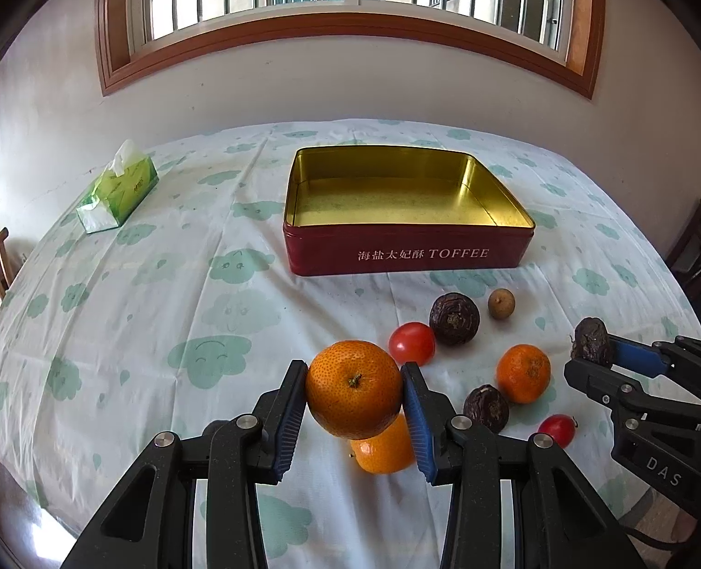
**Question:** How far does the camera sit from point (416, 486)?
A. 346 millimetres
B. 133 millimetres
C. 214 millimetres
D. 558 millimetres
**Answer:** B

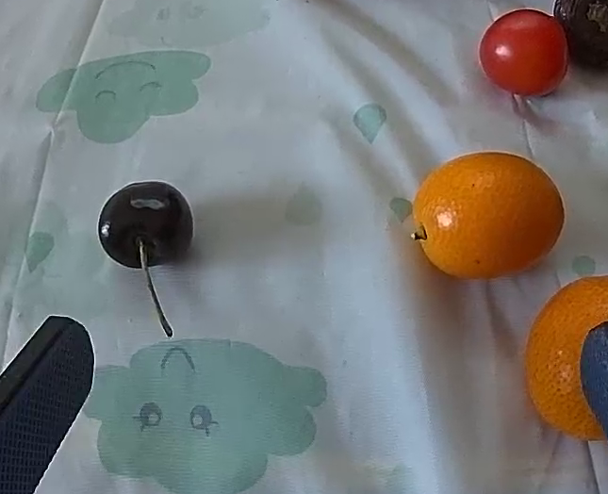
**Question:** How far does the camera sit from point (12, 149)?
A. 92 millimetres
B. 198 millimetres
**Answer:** B

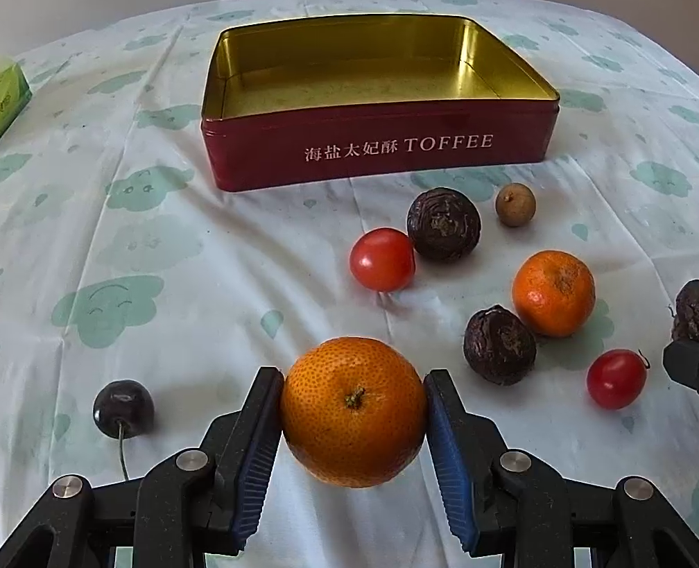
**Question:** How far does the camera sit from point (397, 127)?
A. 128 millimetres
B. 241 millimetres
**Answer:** B

